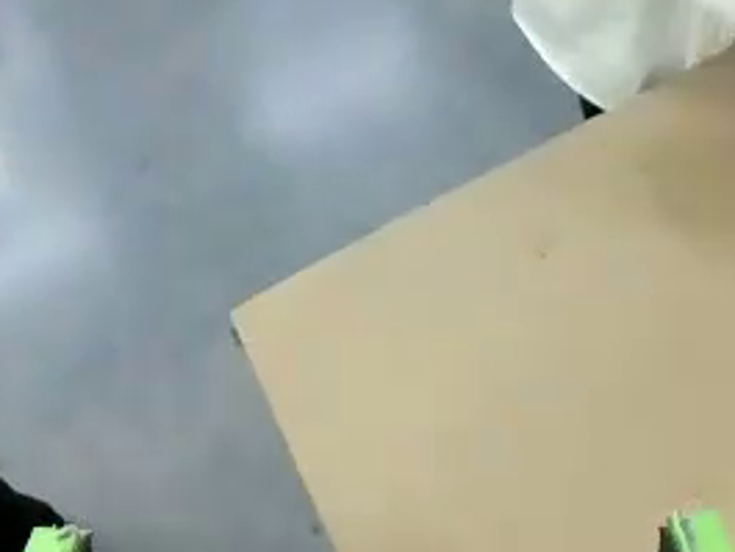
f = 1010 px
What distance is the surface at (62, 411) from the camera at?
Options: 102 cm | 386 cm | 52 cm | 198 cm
198 cm
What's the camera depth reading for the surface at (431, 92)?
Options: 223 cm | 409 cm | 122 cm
223 cm
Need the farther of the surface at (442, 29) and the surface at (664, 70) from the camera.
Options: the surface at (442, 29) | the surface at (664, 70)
the surface at (442, 29)
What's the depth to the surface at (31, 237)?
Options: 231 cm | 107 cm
231 cm
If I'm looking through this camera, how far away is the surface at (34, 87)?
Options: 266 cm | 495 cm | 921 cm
266 cm
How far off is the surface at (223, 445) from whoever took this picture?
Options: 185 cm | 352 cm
185 cm
